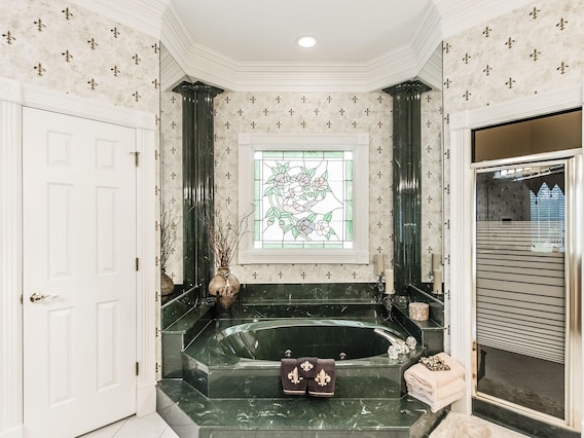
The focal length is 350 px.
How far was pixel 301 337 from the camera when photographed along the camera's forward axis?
119 inches

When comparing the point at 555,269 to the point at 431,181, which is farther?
the point at 431,181

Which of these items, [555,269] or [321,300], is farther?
[321,300]

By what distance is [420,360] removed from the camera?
7.81ft

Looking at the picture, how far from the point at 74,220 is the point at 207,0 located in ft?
5.64

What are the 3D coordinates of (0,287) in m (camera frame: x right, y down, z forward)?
(-1.56, 0.37, 1.90)

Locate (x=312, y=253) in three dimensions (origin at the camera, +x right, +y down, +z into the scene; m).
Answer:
(0.20, 0.35, 3.48)

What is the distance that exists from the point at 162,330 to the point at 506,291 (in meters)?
2.39

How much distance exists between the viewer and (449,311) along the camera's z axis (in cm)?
246

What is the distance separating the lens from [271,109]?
3.49 meters

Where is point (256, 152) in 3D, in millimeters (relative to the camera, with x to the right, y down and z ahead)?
(-361, -679, 3544)

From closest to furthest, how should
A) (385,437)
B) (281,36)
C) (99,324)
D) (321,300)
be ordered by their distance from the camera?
(385,437) → (99,324) → (281,36) → (321,300)

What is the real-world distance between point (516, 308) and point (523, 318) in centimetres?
7

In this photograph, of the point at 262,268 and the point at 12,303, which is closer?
the point at 12,303

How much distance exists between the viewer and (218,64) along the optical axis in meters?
3.25

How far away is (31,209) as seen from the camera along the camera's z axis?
200cm

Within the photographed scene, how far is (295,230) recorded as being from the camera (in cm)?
354

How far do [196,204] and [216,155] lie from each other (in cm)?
55

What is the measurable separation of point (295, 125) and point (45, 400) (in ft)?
9.40

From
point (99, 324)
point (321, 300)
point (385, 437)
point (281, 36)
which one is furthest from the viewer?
point (321, 300)

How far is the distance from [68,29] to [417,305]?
305 centimetres

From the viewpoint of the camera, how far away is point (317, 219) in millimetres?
3535

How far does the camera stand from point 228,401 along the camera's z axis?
7.25 ft
